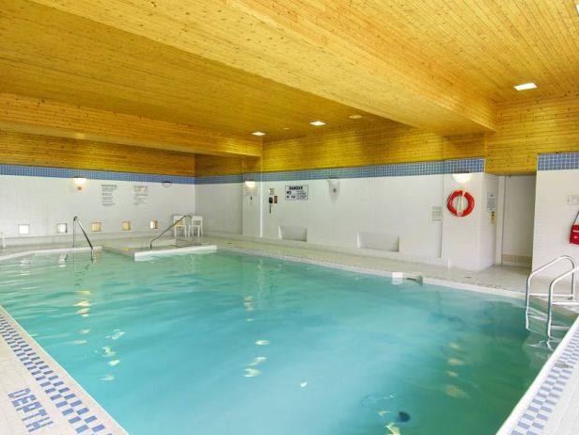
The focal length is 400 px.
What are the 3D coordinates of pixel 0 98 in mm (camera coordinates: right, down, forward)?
(-4652, -1917, 6569)

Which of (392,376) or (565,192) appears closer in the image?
(392,376)

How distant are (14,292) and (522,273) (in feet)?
26.0

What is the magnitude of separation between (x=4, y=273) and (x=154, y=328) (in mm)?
4221

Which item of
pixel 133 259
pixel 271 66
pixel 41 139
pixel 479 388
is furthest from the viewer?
pixel 41 139

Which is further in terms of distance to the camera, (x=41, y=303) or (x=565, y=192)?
(x=565, y=192)

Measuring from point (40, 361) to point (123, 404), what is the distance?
79 cm

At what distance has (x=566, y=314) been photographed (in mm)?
4511

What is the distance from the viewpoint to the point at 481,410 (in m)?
2.74

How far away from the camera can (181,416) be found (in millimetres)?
2671

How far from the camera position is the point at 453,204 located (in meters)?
7.34

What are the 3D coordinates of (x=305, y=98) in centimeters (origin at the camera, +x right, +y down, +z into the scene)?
(27, -194, 652)

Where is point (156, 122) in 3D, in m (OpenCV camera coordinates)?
(-2.84, -2.03, 8.65)

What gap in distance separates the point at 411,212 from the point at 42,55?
655 cm

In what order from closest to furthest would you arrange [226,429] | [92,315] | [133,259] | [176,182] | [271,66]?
[226,429] < [271,66] < [92,315] < [133,259] < [176,182]

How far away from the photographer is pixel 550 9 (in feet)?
11.2

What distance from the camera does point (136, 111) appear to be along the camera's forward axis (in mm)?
7783

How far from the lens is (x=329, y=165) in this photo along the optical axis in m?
9.55

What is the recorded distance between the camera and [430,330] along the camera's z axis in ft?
14.2

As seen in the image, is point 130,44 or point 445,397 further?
point 130,44

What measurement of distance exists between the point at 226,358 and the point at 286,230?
717 cm

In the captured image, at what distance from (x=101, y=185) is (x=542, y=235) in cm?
1082

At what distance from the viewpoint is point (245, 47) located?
133 inches
